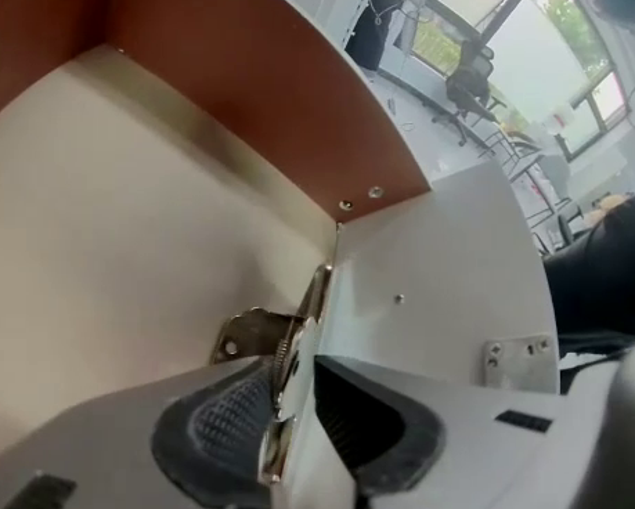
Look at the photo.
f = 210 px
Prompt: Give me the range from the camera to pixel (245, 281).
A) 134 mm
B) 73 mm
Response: A) 134 mm

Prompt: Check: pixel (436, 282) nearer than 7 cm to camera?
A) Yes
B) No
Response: B) No

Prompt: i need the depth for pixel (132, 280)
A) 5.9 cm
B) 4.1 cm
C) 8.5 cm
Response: C) 8.5 cm

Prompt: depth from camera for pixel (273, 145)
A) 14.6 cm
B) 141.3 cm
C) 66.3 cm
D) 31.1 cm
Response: A) 14.6 cm

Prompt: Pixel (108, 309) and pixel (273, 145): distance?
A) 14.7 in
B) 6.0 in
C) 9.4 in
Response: B) 6.0 in

